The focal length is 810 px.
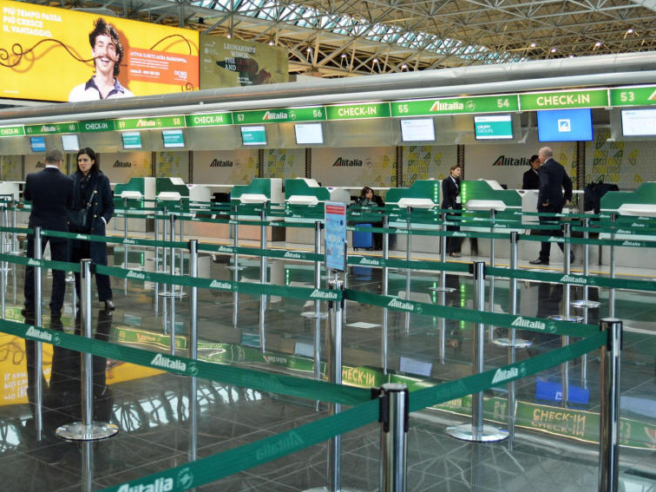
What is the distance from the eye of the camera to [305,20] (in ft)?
105

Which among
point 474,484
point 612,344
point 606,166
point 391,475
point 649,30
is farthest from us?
point 649,30

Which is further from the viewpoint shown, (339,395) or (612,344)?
(612,344)

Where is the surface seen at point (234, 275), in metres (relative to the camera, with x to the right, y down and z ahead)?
(-1.39, 0.44, 12.04)

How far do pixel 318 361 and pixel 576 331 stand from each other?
3.01 metres

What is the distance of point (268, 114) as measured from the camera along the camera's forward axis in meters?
16.9

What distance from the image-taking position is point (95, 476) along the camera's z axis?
3.90m

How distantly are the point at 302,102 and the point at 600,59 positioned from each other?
20.0 feet

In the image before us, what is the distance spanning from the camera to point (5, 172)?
95.3 ft

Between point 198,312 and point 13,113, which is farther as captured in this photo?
point 13,113

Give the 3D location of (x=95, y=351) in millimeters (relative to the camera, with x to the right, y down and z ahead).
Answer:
(-895, 408, 3115)

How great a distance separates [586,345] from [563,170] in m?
9.79

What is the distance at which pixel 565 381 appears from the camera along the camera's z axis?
586 centimetres

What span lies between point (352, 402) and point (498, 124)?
12.5 meters

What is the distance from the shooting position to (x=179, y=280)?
5111mm

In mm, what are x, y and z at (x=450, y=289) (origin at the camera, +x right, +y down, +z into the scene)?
(1549, 547, 10278)

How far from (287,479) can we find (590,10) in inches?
1057

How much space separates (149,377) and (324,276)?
5599 millimetres

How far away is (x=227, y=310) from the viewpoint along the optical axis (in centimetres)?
896

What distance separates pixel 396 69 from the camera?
42584 millimetres

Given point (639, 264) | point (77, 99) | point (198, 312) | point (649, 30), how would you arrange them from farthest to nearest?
point (649, 30) → point (77, 99) → point (639, 264) → point (198, 312)

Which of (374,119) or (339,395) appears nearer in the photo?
(339,395)

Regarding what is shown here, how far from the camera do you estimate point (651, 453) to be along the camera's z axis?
171 inches
